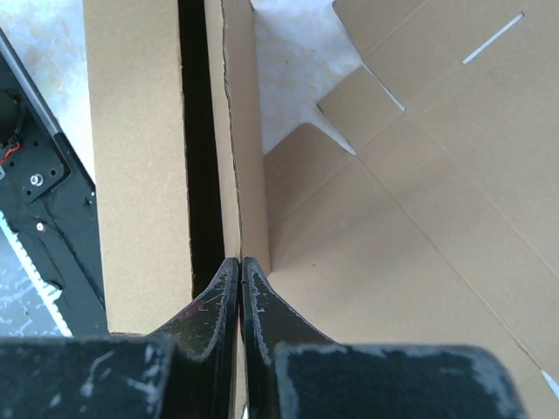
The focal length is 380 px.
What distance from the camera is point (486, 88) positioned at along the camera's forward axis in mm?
342

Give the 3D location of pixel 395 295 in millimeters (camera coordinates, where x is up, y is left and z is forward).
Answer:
(-81, -108, 363)

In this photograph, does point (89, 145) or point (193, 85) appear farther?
point (89, 145)

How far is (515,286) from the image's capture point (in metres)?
0.346

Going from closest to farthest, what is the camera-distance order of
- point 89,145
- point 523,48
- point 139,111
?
1. point 139,111
2. point 523,48
3. point 89,145

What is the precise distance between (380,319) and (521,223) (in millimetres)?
150

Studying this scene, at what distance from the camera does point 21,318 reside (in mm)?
423

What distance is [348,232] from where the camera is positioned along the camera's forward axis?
1.202 ft

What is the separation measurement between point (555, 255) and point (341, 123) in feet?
0.712

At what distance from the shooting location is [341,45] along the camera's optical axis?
0.359 metres

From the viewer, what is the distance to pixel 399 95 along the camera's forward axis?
354 mm

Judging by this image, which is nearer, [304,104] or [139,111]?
[139,111]

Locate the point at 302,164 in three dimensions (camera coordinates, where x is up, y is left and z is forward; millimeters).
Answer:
(44, -22, 370)

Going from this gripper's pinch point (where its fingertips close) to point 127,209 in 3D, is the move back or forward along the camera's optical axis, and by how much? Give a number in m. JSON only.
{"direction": "forward", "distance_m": 0.053}

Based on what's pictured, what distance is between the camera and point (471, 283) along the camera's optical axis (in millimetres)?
352

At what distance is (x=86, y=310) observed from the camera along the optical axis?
0.409 m

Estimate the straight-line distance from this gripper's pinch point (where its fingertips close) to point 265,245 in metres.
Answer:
0.203

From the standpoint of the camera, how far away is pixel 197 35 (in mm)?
202

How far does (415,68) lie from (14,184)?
0.445m

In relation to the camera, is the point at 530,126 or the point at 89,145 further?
the point at 89,145

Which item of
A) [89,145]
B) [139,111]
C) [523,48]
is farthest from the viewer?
[89,145]

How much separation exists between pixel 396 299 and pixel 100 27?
1.058 ft

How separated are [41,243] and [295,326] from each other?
43.4 cm

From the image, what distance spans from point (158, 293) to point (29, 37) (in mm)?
394

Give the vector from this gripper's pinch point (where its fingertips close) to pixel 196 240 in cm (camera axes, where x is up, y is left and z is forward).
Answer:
(0.5, 2.9, 4.7)

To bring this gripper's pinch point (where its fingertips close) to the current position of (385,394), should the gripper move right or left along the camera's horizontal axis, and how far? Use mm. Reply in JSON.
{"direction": "right", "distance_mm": 24}

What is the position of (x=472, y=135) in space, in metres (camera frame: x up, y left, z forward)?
(0.065, -0.170, 0.346)
